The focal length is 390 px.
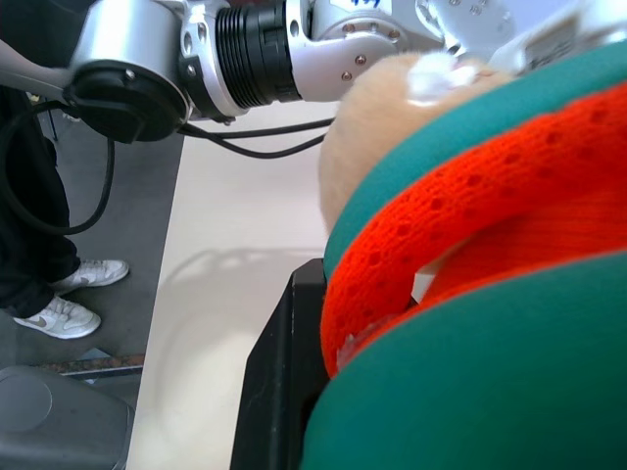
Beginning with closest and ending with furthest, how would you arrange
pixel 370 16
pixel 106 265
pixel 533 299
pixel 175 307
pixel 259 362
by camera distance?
pixel 533 299
pixel 259 362
pixel 370 16
pixel 175 307
pixel 106 265

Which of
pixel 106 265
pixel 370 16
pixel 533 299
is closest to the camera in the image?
pixel 533 299

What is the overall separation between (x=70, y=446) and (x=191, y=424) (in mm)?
178

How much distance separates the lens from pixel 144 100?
20.3 centimetres

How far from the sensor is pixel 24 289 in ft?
2.947

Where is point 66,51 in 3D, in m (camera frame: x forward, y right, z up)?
(0.198, -0.125, 0.095)

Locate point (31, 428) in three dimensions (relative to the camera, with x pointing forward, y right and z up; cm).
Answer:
(32.1, -23.2, -16.3)

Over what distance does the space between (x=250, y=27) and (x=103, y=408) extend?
37.3 centimetres

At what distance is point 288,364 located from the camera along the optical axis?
0.063 metres

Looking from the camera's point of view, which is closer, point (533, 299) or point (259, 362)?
point (533, 299)

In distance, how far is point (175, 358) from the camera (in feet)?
0.908

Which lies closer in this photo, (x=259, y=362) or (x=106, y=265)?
(x=259, y=362)

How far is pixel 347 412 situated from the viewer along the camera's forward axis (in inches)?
2.19

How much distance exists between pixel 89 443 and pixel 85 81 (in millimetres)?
327

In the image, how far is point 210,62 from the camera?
203 mm

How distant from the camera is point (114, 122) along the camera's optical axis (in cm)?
21.5

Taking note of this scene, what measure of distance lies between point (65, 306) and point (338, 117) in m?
1.090

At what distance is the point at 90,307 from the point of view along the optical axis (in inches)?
40.81

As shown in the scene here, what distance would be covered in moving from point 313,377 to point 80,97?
0.208 meters

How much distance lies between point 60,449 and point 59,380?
0.194ft

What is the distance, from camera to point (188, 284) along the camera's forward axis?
0.323 m

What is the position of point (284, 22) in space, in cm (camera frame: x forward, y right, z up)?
(19.5, -1.2, 10.8)
